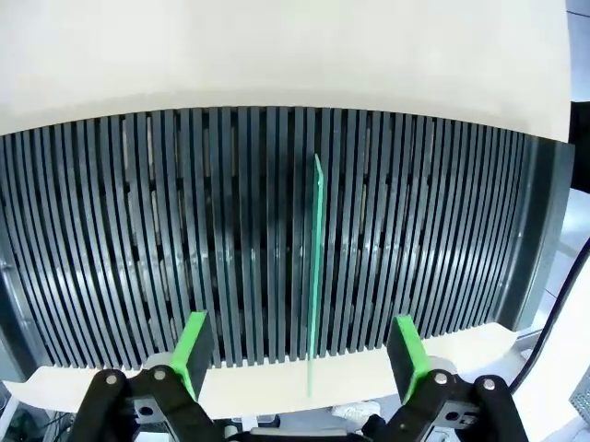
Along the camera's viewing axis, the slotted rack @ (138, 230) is 18.0cm out.
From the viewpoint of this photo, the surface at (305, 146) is 18.5cm away.
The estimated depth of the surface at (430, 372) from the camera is 9.5cm.
